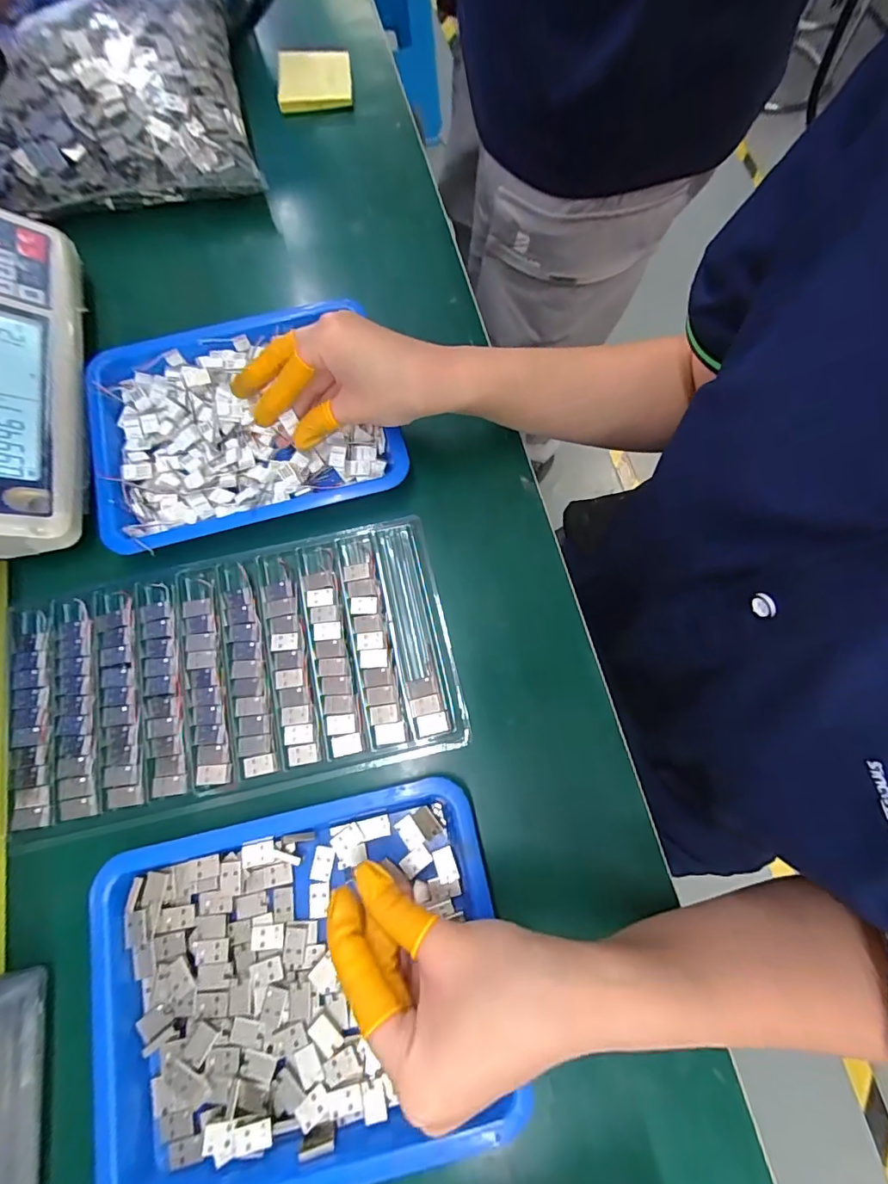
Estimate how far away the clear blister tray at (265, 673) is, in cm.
32.6
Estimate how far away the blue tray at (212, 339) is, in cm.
36.4
